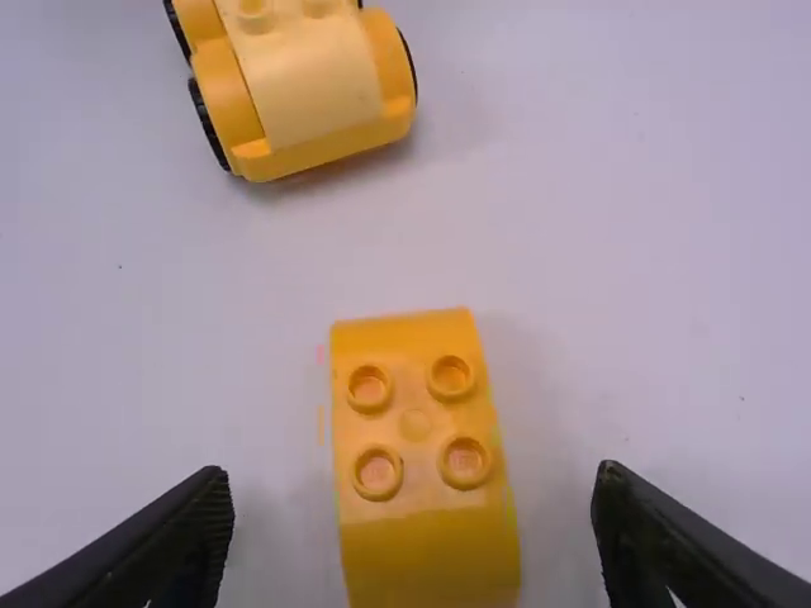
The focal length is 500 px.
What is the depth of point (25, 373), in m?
0.12
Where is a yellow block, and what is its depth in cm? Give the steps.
Position in the image: (426, 509)
Edge pixels: (335, 471), (503, 455)
Span in the image = √((503 − 335)² + (471 − 455)²) = 169 px
Real span ≈ 3.0 cm
Distance = focal length × real span ÷ span in the image = 500 × 3.0 ÷ 169 = 8.9 cm
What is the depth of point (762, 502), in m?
0.10
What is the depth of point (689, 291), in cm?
13.0
